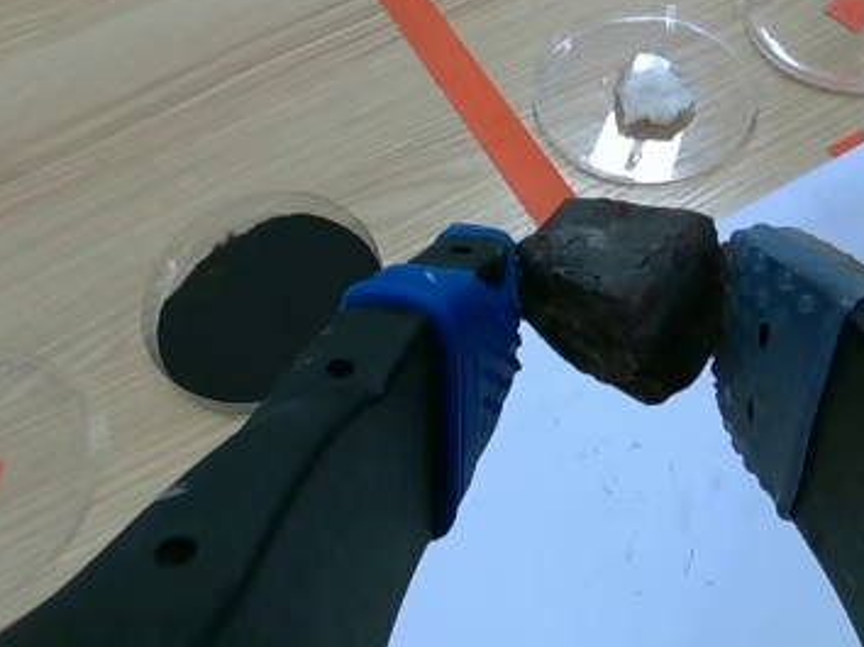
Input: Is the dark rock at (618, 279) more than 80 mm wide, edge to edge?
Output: No.
